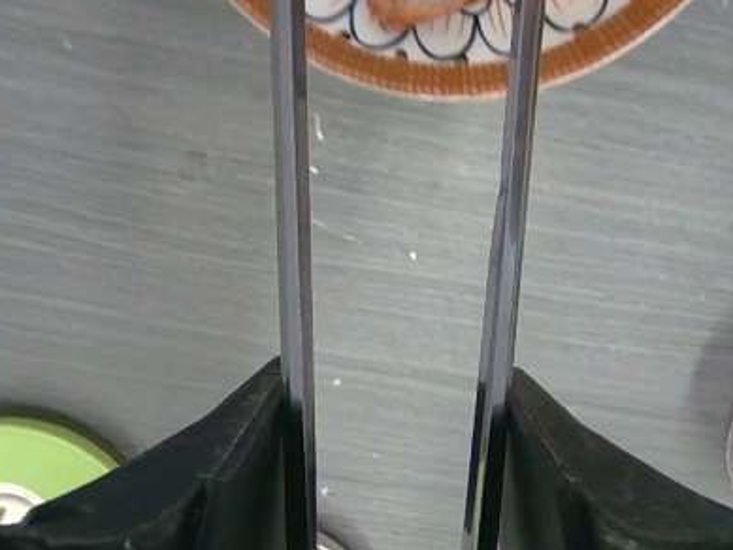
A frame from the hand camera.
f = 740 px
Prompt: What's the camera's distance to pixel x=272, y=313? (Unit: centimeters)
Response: 33.4 centimeters

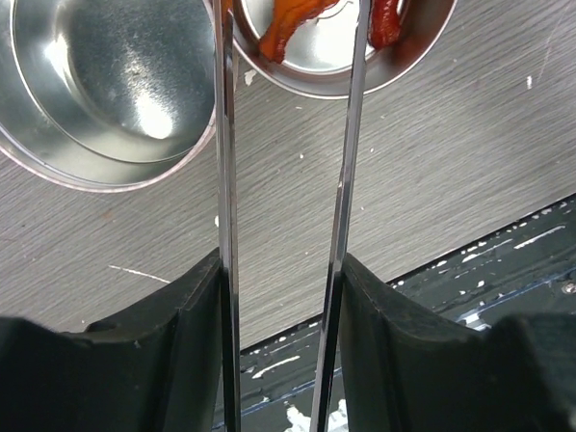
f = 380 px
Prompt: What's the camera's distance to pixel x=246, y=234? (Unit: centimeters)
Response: 29.0 centimeters

